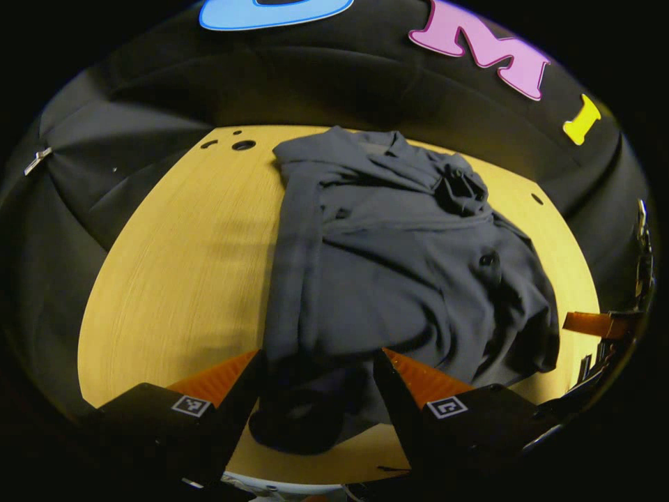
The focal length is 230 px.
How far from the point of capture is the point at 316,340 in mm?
190

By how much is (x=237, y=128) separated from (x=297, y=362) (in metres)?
0.61

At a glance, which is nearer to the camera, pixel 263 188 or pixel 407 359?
pixel 407 359

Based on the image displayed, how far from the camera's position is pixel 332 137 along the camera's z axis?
0.31 meters

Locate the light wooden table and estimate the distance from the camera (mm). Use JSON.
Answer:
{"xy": [183, 265], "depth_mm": 222}

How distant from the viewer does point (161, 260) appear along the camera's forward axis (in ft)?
0.72

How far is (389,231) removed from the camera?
0.25 meters

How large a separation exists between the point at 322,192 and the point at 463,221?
21.1 centimetres

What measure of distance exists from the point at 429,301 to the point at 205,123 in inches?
26.34

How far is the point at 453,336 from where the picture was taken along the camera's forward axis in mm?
200

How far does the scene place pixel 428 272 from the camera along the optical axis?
0.23m

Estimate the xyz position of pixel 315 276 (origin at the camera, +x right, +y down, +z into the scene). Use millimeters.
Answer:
(-19, 29, 224)

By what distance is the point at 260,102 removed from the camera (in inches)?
15.33

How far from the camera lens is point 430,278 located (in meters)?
0.23

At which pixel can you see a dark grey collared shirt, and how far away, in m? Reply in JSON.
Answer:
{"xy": [392, 265], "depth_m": 0.238}

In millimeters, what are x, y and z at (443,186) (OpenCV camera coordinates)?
(180, -120, 322)

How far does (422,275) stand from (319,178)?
18.5 cm

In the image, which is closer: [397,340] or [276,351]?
[276,351]

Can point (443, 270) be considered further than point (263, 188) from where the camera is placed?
No
